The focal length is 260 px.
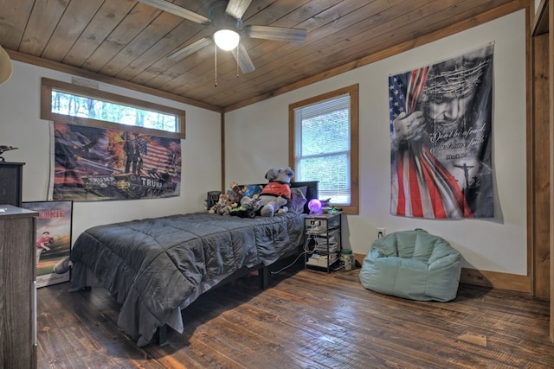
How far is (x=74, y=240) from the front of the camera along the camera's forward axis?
3066 mm

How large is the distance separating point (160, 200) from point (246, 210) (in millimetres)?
1616

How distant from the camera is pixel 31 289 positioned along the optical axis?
1110 mm

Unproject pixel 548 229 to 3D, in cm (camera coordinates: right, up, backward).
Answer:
(216, -36, -210)

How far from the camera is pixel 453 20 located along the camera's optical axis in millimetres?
2443

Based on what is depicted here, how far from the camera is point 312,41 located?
106 inches

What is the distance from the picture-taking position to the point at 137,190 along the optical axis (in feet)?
11.8

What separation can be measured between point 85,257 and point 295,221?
2069 millimetres

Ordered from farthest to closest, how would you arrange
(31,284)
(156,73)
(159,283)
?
(156,73) → (159,283) → (31,284)

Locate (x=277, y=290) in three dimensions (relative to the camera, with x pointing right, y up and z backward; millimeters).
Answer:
(4, -1009, -2498)

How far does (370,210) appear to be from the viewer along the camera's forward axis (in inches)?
121

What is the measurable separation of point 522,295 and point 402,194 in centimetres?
125

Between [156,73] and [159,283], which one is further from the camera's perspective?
[156,73]

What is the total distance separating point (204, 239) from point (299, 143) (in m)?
2.24

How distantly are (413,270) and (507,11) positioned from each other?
7.77ft

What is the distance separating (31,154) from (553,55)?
4.47 m

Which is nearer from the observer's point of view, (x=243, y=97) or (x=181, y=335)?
(x=181, y=335)

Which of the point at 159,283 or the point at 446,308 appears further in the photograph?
the point at 446,308

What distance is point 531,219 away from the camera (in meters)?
2.17

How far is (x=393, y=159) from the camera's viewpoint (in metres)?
2.90

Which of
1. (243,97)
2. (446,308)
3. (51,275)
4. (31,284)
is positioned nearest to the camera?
(31,284)

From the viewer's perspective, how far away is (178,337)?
1.74 meters

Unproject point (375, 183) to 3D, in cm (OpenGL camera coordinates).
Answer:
(114, 1, -305)
